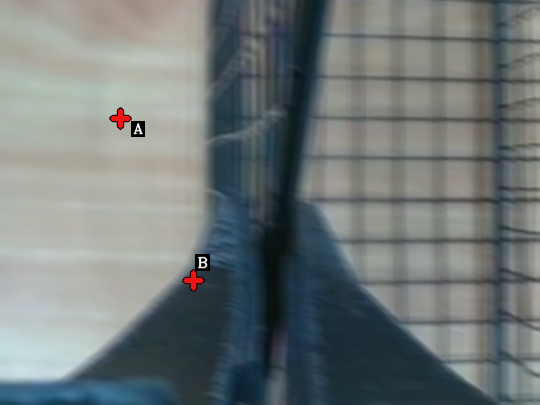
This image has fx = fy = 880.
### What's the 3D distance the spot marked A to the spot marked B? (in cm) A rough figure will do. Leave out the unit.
18

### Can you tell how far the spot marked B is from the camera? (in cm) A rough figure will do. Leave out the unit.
11

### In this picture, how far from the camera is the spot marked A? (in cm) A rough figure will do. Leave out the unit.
28

